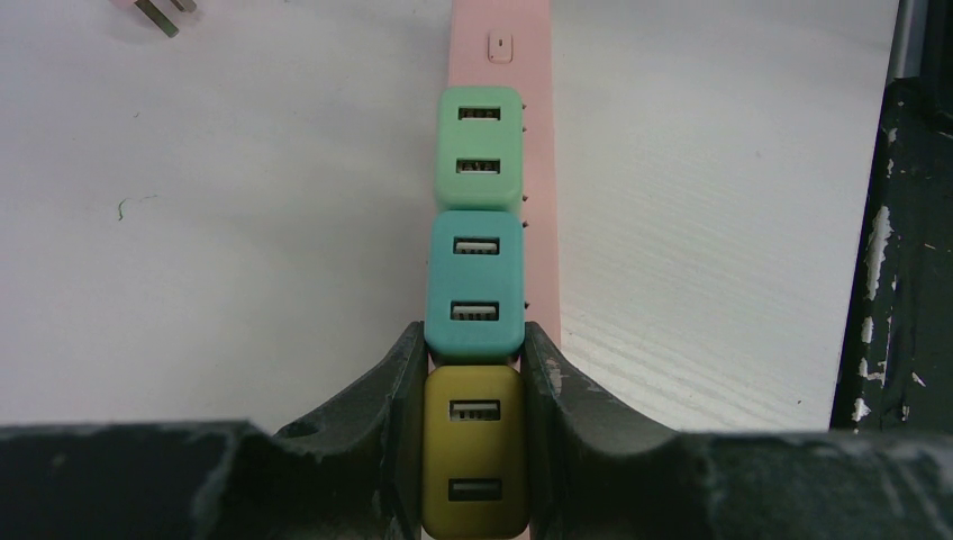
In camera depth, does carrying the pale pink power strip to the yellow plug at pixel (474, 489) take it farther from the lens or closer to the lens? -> Closer.
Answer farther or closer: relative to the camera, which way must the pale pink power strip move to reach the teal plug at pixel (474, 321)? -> Closer.
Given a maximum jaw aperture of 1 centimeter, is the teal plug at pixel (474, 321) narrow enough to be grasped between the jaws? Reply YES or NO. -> NO.
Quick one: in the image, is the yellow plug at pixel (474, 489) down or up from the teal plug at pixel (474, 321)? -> Down.
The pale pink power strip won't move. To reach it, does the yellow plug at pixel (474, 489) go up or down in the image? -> Up.
